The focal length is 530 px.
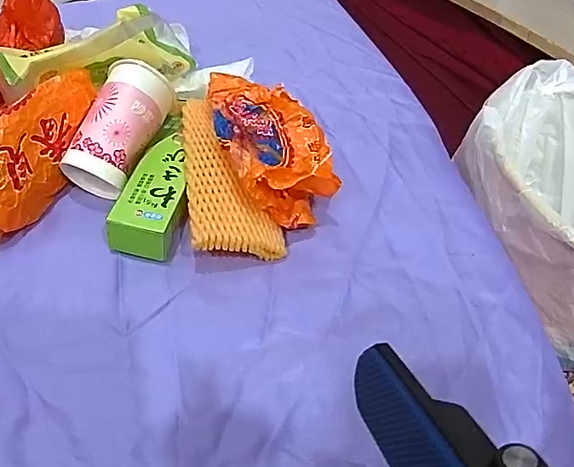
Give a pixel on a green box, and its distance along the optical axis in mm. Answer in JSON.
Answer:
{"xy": [153, 199], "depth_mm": 327}

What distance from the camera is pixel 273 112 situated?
376 millimetres

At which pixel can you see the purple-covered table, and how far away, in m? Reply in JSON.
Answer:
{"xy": [119, 378], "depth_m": 0.274}

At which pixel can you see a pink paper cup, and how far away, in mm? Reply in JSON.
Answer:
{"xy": [123, 127], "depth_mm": 333}

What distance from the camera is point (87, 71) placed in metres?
0.365

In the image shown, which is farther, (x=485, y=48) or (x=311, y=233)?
(x=485, y=48)

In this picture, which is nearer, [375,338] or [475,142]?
[375,338]

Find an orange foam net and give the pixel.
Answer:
(226,191)

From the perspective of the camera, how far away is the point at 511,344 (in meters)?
0.317

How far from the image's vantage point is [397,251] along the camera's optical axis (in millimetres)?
359

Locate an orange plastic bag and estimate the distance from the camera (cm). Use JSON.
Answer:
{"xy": [8, 165], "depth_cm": 30.3}

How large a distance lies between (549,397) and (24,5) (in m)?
0.511

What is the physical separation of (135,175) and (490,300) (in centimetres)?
25.8

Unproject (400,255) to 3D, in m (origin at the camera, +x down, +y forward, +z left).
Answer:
(0.015, 0.357, -0.079)

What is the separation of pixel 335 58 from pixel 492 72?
0.281m

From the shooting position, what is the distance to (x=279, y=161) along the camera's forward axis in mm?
358

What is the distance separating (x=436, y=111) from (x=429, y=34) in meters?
0.142

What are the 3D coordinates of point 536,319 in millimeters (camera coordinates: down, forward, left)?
(60, 335, -178)

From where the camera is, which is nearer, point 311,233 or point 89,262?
point 89,262

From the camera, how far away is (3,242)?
325 millimetres

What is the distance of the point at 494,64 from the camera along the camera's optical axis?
0.657m

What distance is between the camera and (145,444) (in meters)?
0.251

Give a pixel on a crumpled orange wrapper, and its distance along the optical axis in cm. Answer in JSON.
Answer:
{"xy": [272, 144], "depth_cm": 36.8}
